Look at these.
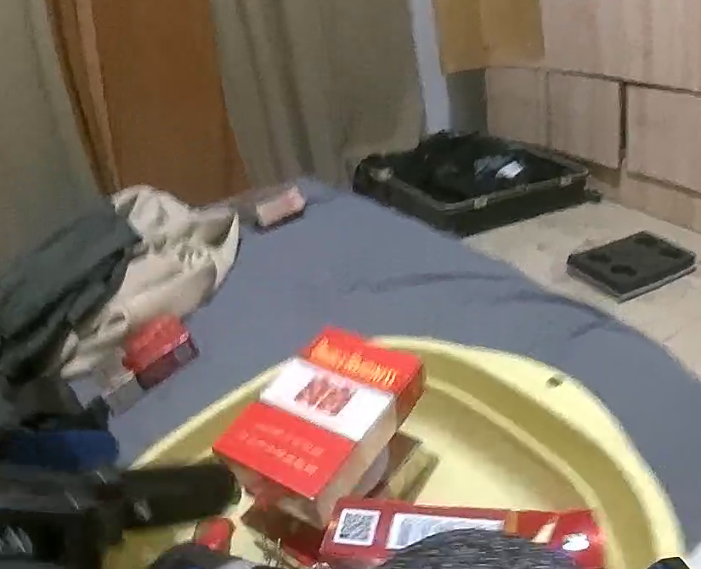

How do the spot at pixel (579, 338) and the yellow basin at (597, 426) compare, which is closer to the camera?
yellow basin at (597, 426)

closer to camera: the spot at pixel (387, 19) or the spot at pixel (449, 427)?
spot at pixel (449, 427)

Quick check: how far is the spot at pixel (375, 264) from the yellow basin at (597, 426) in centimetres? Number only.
26.1

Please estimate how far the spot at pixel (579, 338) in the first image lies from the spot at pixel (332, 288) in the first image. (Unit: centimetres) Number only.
19.1

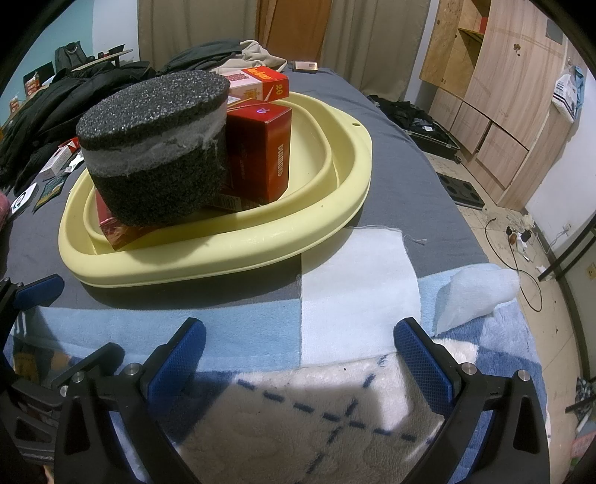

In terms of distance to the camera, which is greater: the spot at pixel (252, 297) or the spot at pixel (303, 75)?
spot at pixel (303, 75)

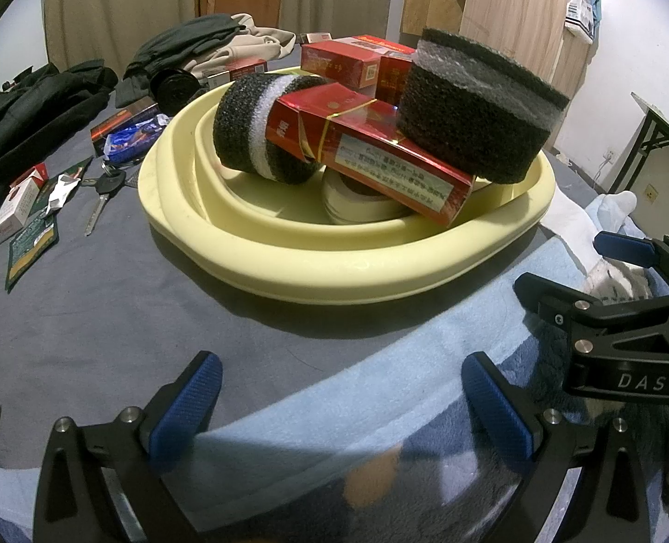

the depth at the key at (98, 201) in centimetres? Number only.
16.1

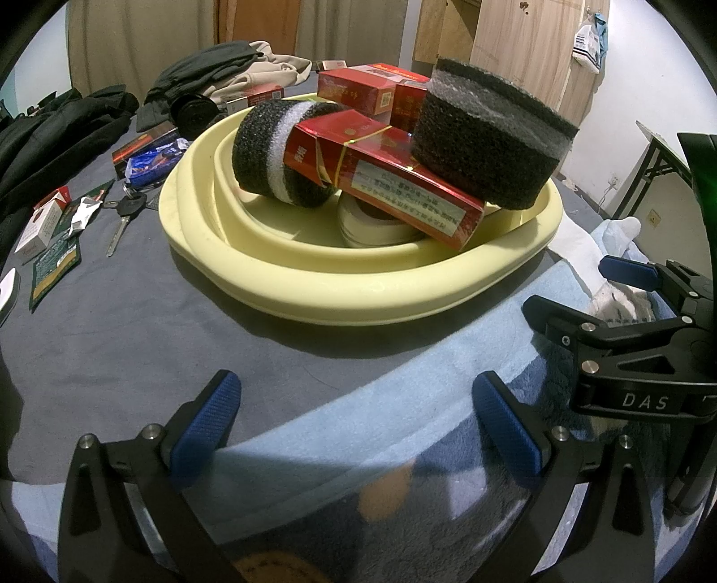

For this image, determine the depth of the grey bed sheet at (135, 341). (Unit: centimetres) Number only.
11.2

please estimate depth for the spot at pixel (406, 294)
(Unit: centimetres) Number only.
9.6

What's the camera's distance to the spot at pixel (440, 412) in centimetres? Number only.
10.3

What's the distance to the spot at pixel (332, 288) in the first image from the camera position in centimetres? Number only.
40.9

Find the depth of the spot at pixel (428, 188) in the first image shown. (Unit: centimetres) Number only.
167.5

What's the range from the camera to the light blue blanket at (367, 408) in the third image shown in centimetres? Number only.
9.9

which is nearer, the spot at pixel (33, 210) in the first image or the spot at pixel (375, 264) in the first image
spot at pixel (375, 264) in the first image

